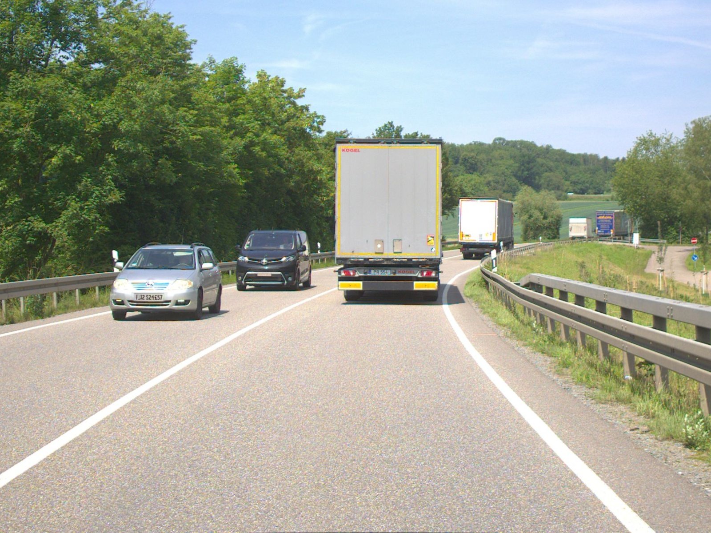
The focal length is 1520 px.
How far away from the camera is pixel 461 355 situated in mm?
20715

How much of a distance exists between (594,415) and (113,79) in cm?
4198

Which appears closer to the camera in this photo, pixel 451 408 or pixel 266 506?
pixel 266 506

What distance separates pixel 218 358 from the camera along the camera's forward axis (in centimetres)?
2016

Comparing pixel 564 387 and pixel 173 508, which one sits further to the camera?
pixel 564 387

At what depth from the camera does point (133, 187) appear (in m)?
60.8

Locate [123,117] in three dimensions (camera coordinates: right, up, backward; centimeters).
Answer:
(-801, 510, -5257)

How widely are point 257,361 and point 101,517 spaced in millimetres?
10892

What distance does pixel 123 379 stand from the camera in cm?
1707

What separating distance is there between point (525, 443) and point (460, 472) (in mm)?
1571

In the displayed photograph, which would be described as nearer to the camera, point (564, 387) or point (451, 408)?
point (451, 408)

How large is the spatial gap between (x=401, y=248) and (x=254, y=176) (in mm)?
36427

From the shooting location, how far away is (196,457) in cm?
1085

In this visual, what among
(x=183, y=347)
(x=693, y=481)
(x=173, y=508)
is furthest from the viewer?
(x=183, y=347)

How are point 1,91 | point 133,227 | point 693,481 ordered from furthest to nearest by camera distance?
point 133,227 → point 1,91 → point 693,481

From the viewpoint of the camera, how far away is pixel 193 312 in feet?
98.5

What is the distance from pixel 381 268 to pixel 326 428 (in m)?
25.9

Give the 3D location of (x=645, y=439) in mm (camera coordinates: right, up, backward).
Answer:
(2320, -1382, -12192)

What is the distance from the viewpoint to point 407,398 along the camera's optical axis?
15056 mm

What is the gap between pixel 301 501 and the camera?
8.99 meters

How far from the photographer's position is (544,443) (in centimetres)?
1170

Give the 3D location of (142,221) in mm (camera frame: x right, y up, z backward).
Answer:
(-8419, 1754, -60307)

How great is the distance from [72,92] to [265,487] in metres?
43.8
